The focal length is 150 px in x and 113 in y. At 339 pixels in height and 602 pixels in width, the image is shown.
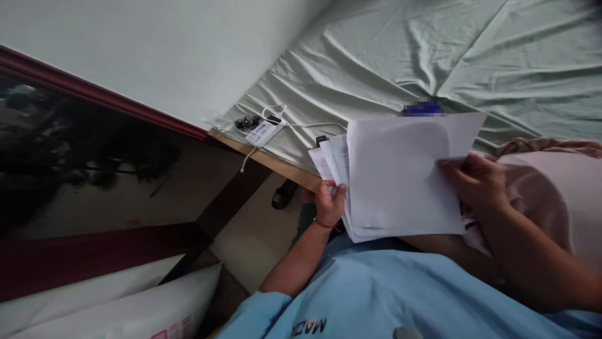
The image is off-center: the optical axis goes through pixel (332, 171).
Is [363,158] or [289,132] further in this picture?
[289,132]

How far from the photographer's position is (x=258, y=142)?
0.479 m

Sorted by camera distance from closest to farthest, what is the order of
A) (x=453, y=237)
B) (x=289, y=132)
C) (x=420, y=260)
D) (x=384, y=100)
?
1. (x=420, y=260)
2. (x=453, y=237)
3. (x=384, y=100)
4. (x=289, y=132)

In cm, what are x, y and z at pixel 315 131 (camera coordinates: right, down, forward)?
(-5.1, -16.5, 45.4)

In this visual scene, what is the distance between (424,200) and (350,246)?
8.99 inches

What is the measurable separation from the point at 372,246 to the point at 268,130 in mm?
519

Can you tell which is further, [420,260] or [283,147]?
[283,147]

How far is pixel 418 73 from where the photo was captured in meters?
0.414

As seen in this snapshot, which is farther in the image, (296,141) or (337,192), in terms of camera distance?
(296,141)

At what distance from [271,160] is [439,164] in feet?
1.456

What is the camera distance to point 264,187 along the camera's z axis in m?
1.106

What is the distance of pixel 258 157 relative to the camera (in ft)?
1.630

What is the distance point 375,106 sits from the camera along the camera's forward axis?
425 millimetres

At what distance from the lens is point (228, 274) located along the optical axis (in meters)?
1.013

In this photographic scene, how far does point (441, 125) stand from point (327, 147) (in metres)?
0.199

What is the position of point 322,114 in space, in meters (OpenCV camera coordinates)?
(-0.030, -0.240, 0.468)

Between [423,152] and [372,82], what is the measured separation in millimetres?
360

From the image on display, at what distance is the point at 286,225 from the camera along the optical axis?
36.94 inches

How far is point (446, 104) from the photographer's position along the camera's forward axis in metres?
0.358

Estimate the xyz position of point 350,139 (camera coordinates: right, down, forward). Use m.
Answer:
(0.034, -0.081, 0.284)

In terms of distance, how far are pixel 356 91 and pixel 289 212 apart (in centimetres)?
89.8

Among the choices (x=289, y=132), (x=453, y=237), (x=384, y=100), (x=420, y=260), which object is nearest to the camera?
(x=420, y=260)

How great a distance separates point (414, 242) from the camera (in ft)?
1.020
